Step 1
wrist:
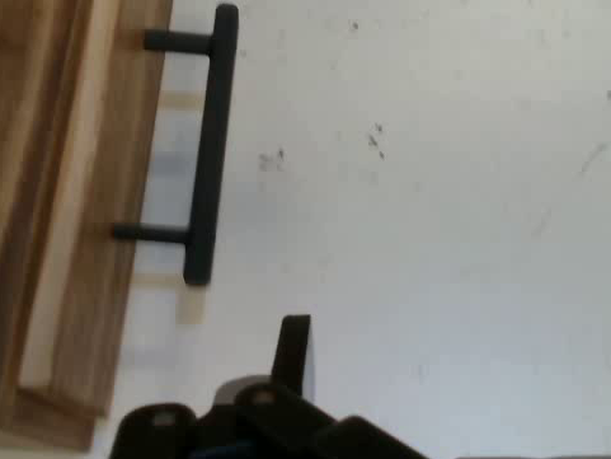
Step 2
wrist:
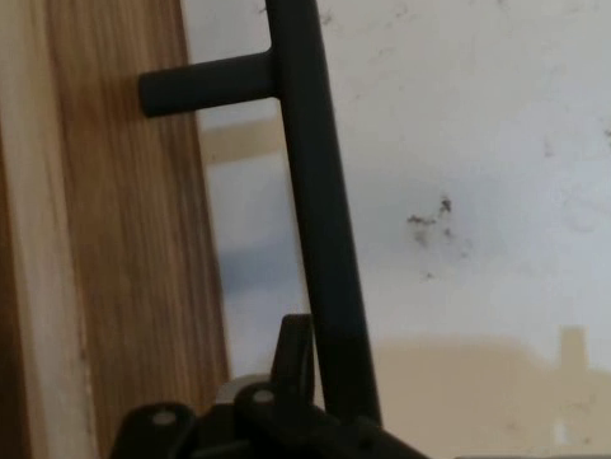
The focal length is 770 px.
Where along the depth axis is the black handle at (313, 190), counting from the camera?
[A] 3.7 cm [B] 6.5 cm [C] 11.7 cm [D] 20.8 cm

[D] 20.8 cm

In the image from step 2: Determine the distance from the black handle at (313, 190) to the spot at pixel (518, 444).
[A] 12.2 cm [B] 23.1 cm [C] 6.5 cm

[A] 12.2 cm

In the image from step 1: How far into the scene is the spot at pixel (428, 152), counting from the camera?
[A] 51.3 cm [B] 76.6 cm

[A] 51.3 cm

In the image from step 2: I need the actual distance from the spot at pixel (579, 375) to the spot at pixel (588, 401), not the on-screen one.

0.9 cm

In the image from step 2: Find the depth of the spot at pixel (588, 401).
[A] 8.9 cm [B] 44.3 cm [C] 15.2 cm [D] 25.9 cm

[D] 25.9 cm

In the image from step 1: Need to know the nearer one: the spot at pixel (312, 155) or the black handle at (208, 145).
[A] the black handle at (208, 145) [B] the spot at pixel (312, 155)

[A] the black handle at (208, 145)

